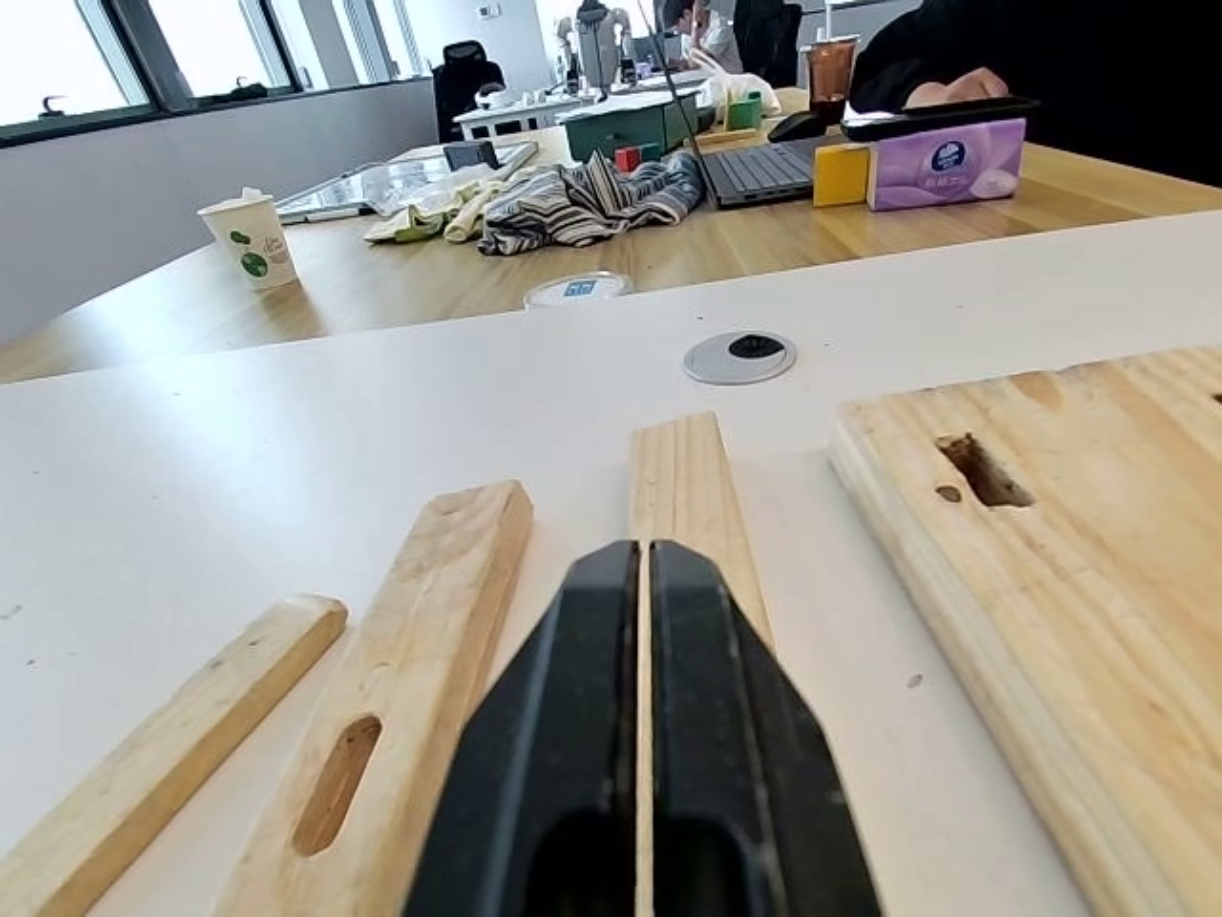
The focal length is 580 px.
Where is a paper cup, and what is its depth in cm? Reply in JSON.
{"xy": [243, 224], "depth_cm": 59.2}
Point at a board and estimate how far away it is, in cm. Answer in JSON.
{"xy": [1041, 507], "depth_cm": 15.7}
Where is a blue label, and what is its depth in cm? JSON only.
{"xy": [951, 151], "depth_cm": 50.1}
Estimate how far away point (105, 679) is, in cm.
18.6
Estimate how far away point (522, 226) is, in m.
0.611
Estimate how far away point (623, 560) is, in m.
0.084
